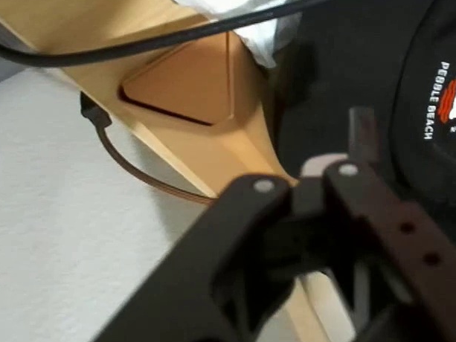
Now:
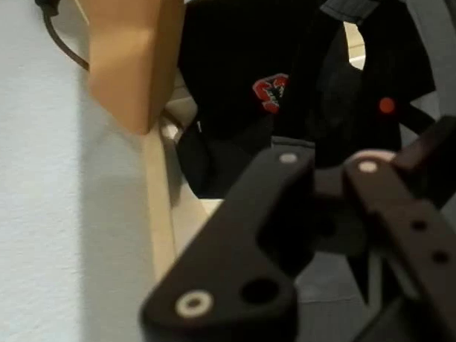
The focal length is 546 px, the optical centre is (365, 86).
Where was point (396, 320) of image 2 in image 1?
on the gripper
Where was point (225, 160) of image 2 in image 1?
hidden
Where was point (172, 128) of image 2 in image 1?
hidden
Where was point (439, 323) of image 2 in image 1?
on the gripper
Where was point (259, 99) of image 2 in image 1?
hidden
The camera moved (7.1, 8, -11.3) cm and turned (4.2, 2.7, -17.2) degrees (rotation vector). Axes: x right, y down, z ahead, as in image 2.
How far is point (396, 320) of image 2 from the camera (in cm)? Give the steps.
In image 1: it moves with the camera, so can't triangulate
Depth ~ 8.4 cm
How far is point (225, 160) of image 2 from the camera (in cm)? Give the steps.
In image 1: hidden, so can't triangulate
Depth ~ 56.1 cm
